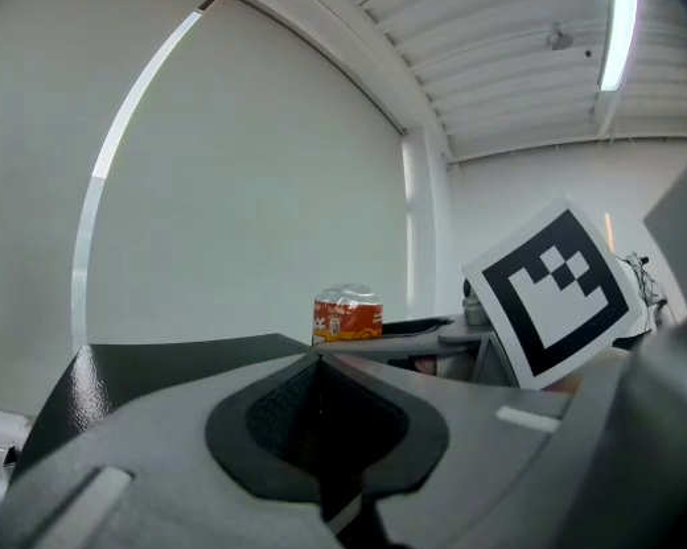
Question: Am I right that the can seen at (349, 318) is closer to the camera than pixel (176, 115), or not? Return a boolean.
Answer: true

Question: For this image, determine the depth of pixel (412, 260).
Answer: Roughly 162.1 centimeters.

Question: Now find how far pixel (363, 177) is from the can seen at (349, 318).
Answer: Around 112.1 centimeters, point to point.

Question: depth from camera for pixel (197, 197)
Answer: Roughly 45.3 centimeters.

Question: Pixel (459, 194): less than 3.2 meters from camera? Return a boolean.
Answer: true

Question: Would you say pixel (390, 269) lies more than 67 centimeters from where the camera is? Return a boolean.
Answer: true

